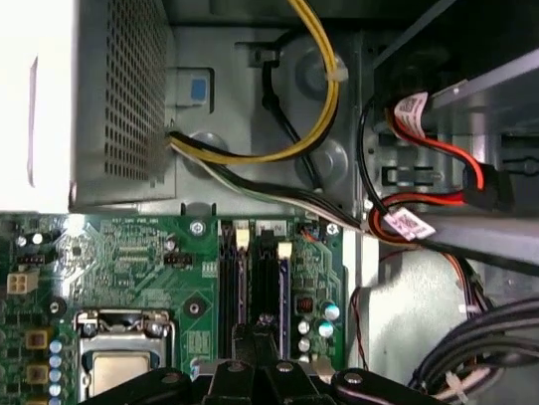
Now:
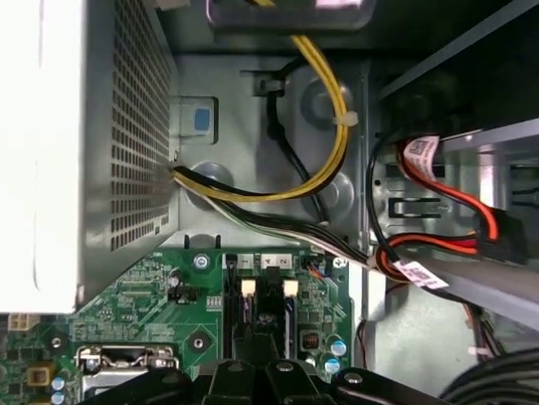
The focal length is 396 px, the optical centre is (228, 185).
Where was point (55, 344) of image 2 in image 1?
[53, 309]
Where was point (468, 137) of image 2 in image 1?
[456, 90]
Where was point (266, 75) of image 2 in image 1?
[261, 46]
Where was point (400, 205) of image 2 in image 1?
[393, 173]
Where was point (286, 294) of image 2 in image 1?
[281, 256]
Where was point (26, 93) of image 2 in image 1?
[23, 1]
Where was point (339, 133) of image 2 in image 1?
[330, 90]
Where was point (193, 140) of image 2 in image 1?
[189, 110]
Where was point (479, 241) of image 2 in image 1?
[467, 192]
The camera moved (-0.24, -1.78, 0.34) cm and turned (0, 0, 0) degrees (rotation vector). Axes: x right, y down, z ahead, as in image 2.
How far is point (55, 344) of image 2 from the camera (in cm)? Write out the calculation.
Same point in image 1: (53, 309)
Lens distortion: small
With the camera's turn undone = (53, 309) rotated by (0, 0, 0) degrees = (53, 309)
Disparity in y = 309 - 344 = -35 px
Pixels from centre = 309 - 185 = 124 px
Depth = (focal length · move down - pixels from centre · move ahead) / disparity = (396 · (-1.78) - 124 · 0.34) / (-35) = (-704.88 - 42.16) / (-35) = -747.04 / (-35) = 21.3 cm
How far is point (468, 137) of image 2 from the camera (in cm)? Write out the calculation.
Same point in image 1: (456, 90)
Lens distortion: small
With the camera's turn undone = (456, 90) rotated by (0, 0, 0) degrees = (456, 90)
Disparity in y = 90 - 137 = -47 px
Pixels from centre = 90 - 185 = -95 px
Depth = (focal length · move down - pixels from centre · move ahead) / disparity = (396 · (-1.78) - (-95) · 0.34) / (-47) = (-704.88 - (-32.3)) / (-47) = -672.58 / (-47) = 14.3 cm
